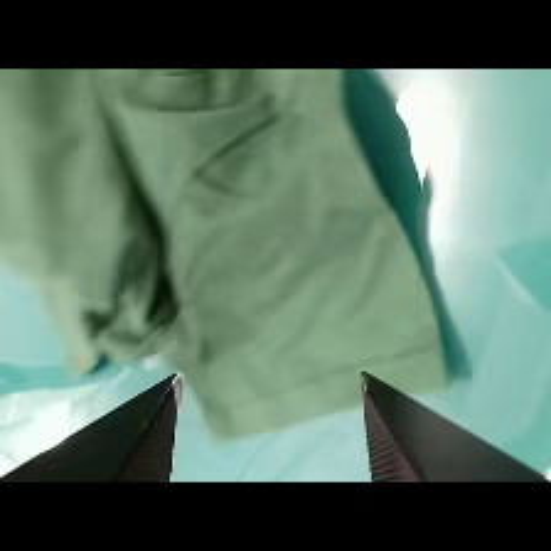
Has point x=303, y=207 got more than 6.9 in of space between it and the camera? Yes
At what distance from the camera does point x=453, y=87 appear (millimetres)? About 257 mm
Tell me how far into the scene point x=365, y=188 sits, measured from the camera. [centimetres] About 28.0 cm
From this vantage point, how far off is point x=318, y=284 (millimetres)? About 305 mm
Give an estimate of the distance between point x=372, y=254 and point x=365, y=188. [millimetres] About 34 mm
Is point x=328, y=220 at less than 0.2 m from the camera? No
